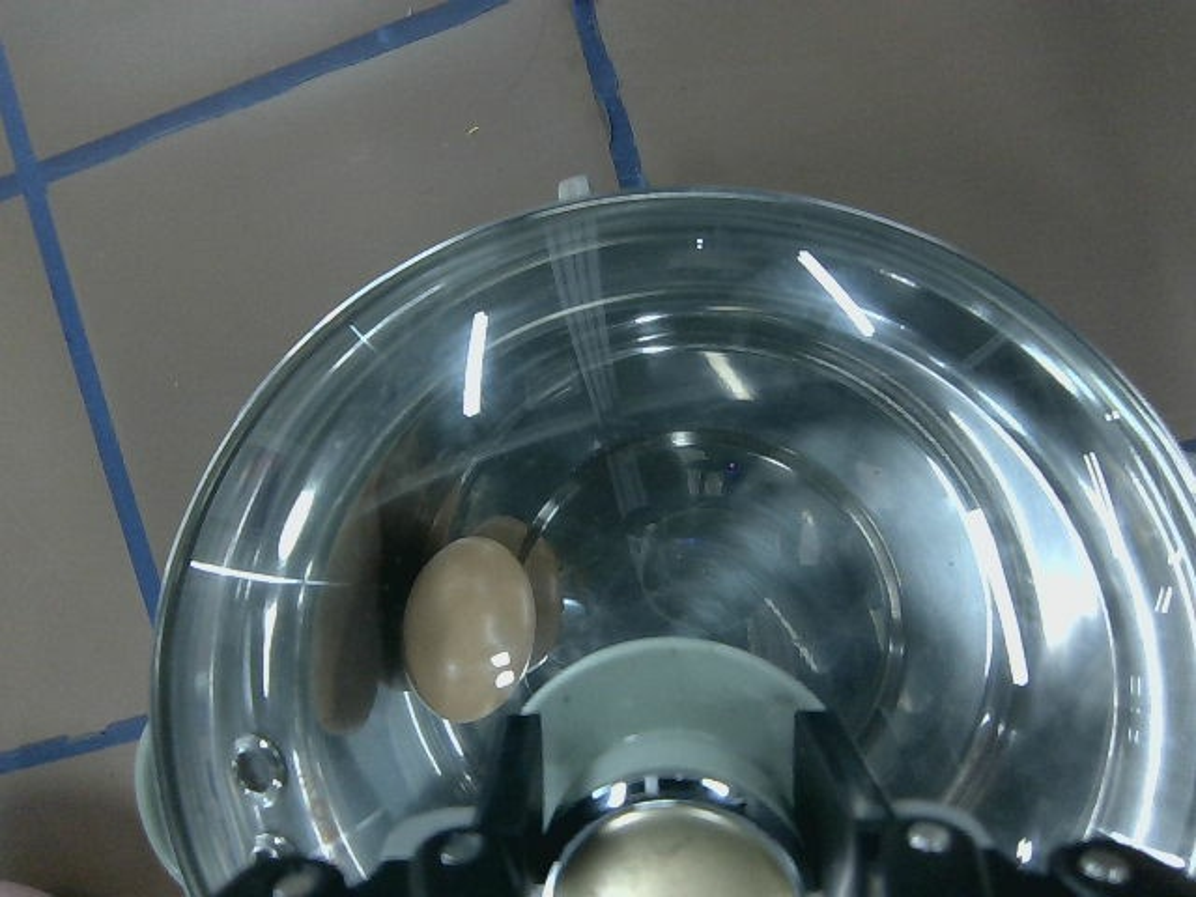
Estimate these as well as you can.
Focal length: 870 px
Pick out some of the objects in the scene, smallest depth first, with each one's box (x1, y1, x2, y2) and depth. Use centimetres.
- metal bowl: [153, 191, 1196, 893]; 27.0 cm
- brown egg: [402, 536, 534, 721]; 27.1 cm
- brown egg: [475, 516, 562, 667]; 29.9 cm

